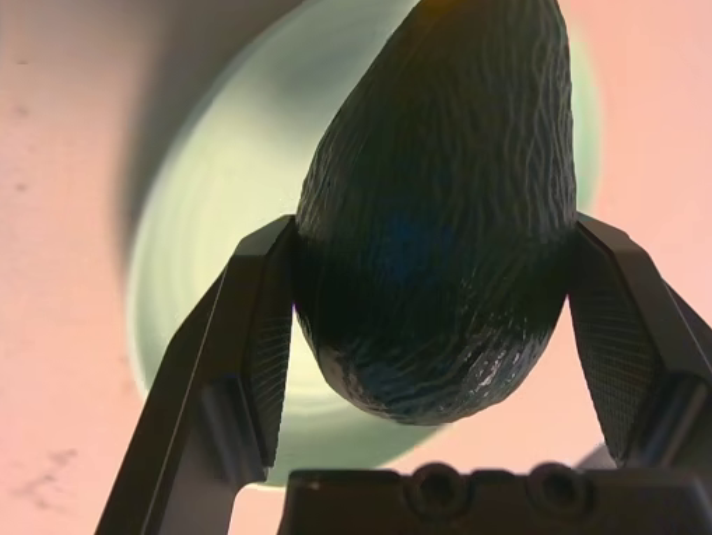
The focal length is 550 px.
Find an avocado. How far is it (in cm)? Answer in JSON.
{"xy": [437, 216], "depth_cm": 9.3}
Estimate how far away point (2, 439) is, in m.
0.17
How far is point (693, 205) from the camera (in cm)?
36.1
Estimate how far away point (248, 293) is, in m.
0.09
